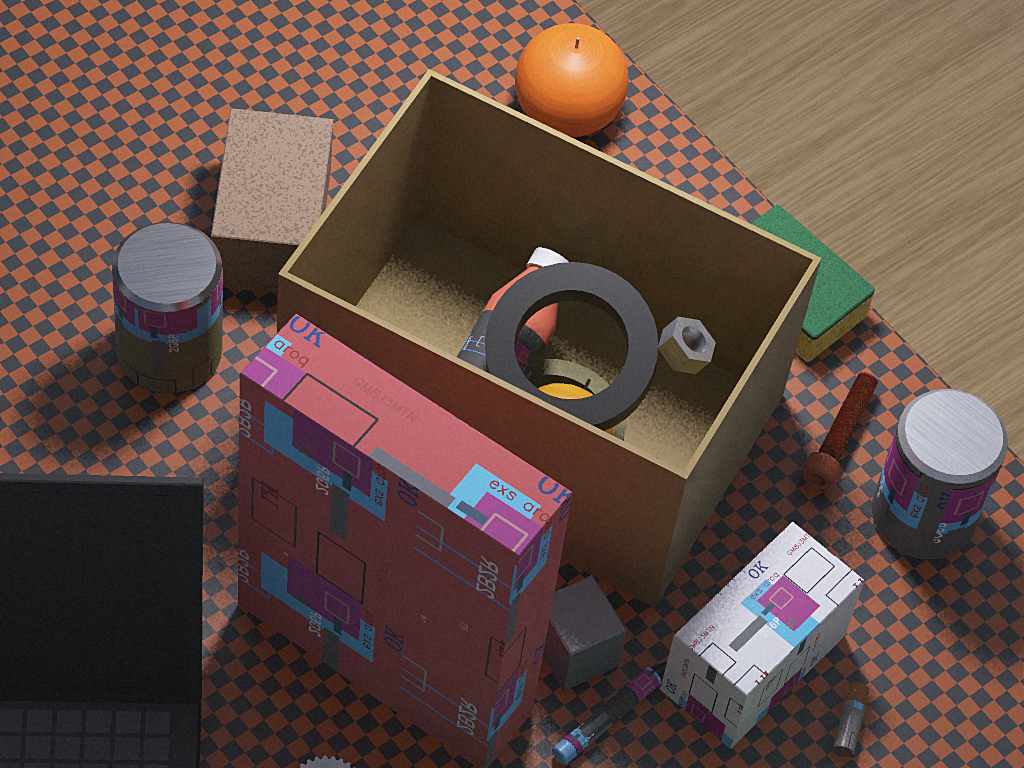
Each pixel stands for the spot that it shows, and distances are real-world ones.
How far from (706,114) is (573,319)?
112.0 centimetres

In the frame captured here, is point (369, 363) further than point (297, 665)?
No

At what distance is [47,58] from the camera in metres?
2.327

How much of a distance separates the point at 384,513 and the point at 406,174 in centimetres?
39.4

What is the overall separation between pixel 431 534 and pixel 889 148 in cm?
156.8

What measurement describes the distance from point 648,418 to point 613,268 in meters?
0.108

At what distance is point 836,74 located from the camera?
11.020 ft

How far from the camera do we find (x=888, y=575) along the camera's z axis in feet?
7.030

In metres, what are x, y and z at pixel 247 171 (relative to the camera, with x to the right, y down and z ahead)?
(-0.187, -0.150, 2.207)

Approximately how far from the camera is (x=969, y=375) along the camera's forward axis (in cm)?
316.1

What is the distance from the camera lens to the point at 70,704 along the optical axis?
2.029 meters

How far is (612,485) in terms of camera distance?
2023mm

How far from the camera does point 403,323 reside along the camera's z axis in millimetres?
2220

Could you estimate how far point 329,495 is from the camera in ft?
6.207

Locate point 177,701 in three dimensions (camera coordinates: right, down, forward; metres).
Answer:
(-0.218, 0.207, 2.034)

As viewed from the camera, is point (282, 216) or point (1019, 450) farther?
point (1019, 450)
